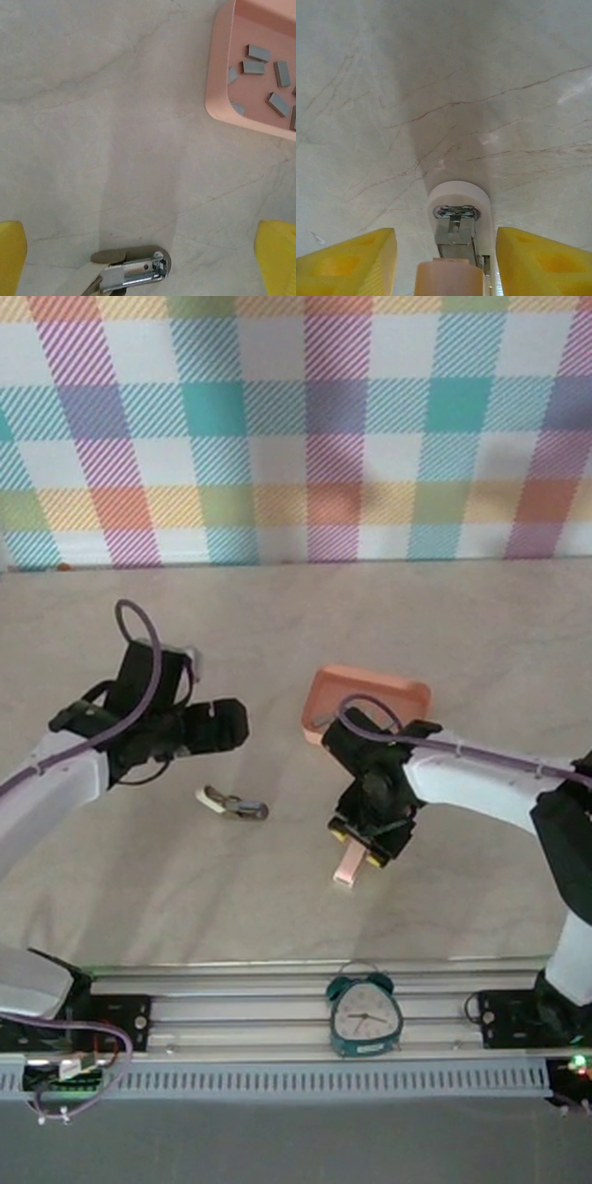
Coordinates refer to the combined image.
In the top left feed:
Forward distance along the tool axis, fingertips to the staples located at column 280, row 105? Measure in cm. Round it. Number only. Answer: 20
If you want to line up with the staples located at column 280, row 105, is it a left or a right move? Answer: right
